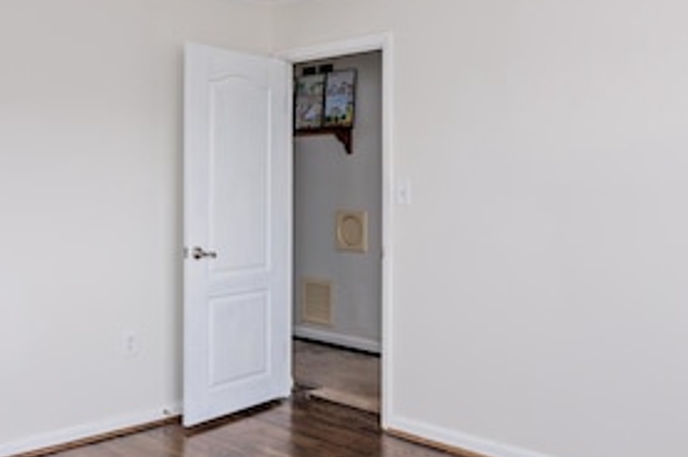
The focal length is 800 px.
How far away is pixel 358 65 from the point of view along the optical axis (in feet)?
20.1

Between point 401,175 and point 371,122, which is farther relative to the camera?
point 371,122

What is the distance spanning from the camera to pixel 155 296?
4263 mm

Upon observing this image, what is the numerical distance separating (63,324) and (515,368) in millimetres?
2178

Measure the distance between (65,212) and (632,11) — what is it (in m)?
2.70

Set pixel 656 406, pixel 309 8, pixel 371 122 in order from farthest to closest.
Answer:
1. pixel 371 122
2. pixel 309 8
3. pixel 656 406

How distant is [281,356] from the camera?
15.5ft

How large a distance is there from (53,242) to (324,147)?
10.2 ft

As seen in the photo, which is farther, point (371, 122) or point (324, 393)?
point (371, 122)

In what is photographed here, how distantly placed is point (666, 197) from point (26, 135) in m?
2.81

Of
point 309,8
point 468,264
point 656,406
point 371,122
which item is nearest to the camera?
point 656,406

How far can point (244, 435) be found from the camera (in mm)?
4042

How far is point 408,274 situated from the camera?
13.5 feet

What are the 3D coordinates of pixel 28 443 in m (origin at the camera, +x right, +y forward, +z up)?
(-1.50, 3.70, -1.02)

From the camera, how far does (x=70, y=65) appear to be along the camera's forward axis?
12.7ft

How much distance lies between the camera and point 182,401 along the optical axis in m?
4.30

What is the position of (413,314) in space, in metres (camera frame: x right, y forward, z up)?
(0.35, 4.09, -0.44)

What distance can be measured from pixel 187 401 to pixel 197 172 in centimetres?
120

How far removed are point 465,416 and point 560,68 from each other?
5.49 feet

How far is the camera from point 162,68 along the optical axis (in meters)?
4.26

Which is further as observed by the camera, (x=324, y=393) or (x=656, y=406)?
(x=324, y=393)

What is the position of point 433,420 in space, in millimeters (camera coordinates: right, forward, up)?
(444, 4004, -969)

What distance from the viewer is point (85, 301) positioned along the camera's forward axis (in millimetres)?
3949
